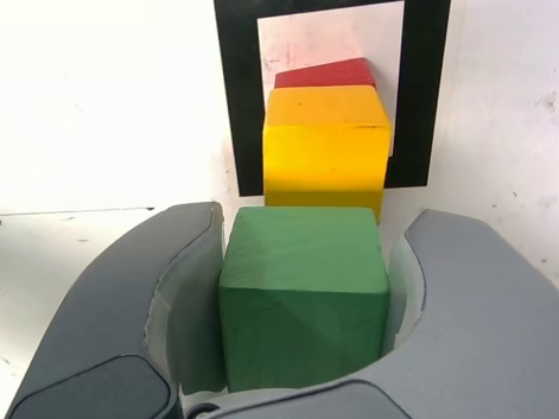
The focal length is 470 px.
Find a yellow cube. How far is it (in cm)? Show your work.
Position in the image: (325, 133)
Edges: (264, 138), (387, 154)
Size in the image = √((387 - 264)² + (154 - 138)²) = 124 px
Physical size ≈ 3.8 cm
Depth = focal length × physical size / size in the image = 470 × 3.8 / 124 = 14.4 cm
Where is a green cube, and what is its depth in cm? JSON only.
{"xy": [273, 302], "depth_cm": 10.3}
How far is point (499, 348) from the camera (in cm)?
6.5
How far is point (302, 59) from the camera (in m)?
0.21
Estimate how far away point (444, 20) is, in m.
0.19
